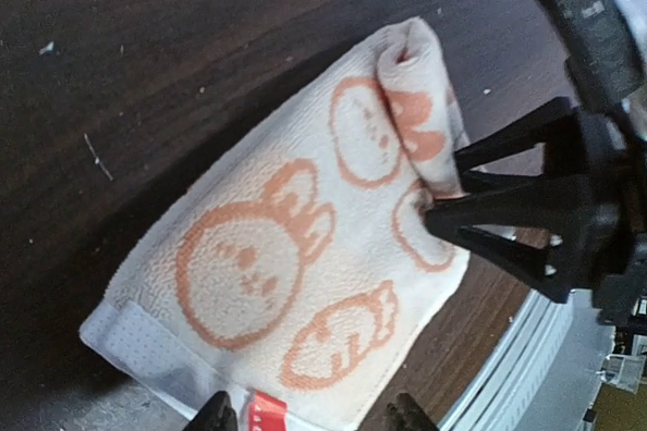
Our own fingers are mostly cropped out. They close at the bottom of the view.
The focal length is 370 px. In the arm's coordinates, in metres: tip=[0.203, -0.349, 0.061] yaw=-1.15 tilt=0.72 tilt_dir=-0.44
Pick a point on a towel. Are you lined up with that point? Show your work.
Towel: pixel (290, 281)
Where the gripper would land if it went straight down: (258, 372)
Gap right in the image ≈ 0.013 m
Gap up in the image ≈ 0.032 m
Image right, in the arm's axes = (cos(yaw), sin(yaw)) = (cos(-1.15), sin(-1.15)) = (0.408, -0.913)
Image up, in the arm's axes = (-sin(yaw), cos(yaw)) = (0.913, 0.408)
Move = gap right · image right + gap up · image up = 0.013 · (0.408, -0.913) + 0.032 · (0.913, 0.408) = (0.035, 0.001) m
New position = tip + move = (0.203, -0.349) + (0.035, 0.001) = (0.238, -0.348) m
Distance to move = √(0.035² + 0.001²) = 0.035 m
Lined up (within 0.02 m)? 0.035 ≥ 0.02, so no
